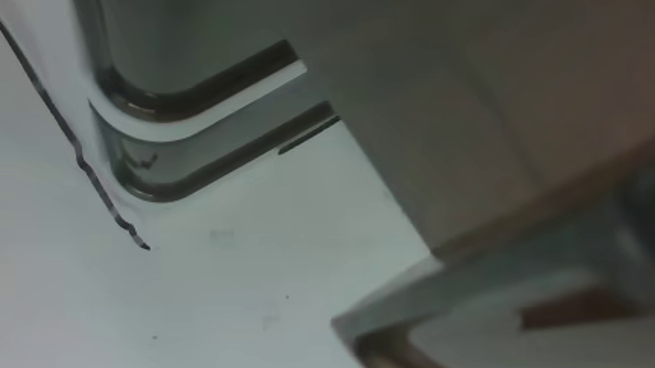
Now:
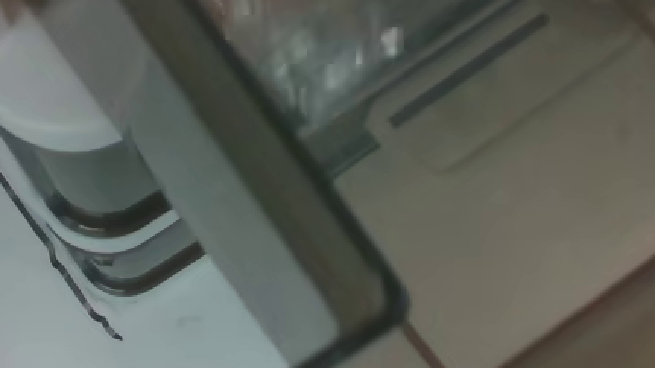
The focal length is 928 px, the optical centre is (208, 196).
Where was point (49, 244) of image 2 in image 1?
[76, 143]
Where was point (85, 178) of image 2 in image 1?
[149, 44]
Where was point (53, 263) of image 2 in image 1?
[80, 164]
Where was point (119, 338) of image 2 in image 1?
[146, 248]
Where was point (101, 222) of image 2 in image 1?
[152, 103]
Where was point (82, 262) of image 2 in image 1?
[116, 161]
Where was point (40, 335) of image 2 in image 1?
[62, 239]
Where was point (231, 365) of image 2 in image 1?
[264, 284]
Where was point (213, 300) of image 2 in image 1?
[249, 214]
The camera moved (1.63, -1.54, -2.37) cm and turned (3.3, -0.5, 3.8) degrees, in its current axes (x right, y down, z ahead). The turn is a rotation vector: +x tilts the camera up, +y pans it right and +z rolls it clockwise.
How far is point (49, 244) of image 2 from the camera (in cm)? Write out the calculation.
Same point in image 1: (76, 143)
Lens distortion: small
Corrected for the turn = (76, 143) rotated by (-3.3, 0.5, -3.8) degrees = (83, 205)
Shift in y = 205 - 244 = -39 px
Pixels from centre = 205 - 196 = 9 px
Depth = (focal length × move down - pixels from centre × move ahead) / shift = (928 × (-1.54) - 9 × (-2.37)) / (-39) = (-1429.12 - (-21.33)) / (-39) = -1407.79 / (-39) = 36.1 cm
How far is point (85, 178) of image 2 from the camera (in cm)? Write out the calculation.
Same point in image 1: (149, 44)
Lens distortion: small
Corrected for the turn = (149, 44) rotated by (-3.3, 0.5, -3.8) degrees = (149, 102)
Shift in y = 102 - 178 = -76 px
Pixels from centre = 102 - 196 = -94 px
Depth = (focal length × move down - pixels from centre × move ahead) / shift = (928 × (-1.54) - (-94) × (-2.37)) / (-76) = (-1429.12 - 222.78) / (-76) = -1651.9 / (-76) = 21.7 cm
